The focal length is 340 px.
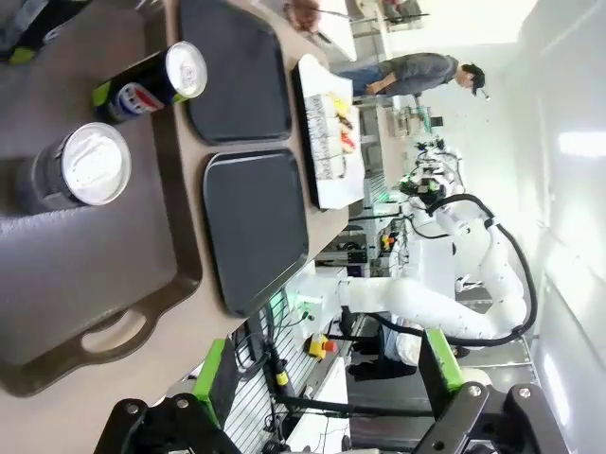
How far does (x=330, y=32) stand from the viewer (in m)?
1.187

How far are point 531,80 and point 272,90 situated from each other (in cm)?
364.1

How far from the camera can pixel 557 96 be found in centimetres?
245.6

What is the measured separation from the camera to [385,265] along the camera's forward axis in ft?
8.709

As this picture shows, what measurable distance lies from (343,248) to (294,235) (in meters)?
1.943

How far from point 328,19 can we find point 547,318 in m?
3.640

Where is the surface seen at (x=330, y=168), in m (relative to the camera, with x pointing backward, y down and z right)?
(-0.846, -0.158, 0.070)

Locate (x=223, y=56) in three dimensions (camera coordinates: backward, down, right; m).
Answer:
(-0.511, -0.293, -0.132)

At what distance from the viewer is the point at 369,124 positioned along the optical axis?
2346 mm

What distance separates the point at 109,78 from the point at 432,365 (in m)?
0.390

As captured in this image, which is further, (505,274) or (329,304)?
(329,304)

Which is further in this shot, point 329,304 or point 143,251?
point 329,304

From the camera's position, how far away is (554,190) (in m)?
2.808

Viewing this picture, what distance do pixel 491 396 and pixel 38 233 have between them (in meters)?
0.333

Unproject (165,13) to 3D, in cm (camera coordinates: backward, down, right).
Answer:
(-34.3, -27.2, -17.1)

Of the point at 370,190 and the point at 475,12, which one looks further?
the point at 475,12

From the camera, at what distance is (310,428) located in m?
1.021

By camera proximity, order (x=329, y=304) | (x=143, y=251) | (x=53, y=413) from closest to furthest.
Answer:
(x=53, y=413) < (x=143, y=251) < (x=329, y=304)

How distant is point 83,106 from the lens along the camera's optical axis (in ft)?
0.922

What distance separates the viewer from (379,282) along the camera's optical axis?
102.3 cm

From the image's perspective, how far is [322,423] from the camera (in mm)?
1129

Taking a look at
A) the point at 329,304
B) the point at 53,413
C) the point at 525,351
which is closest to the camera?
the point at 53,413

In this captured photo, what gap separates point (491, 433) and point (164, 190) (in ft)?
1.317
